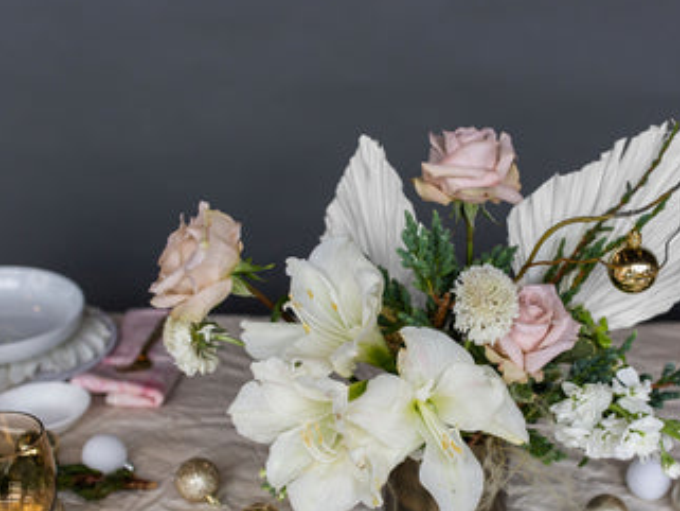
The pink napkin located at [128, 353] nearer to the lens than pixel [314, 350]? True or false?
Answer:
false
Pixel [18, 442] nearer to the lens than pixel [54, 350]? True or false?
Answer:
true
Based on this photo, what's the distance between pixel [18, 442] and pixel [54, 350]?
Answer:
roughly 11.9 in
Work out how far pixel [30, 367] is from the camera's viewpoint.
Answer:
roughly 41.1 in
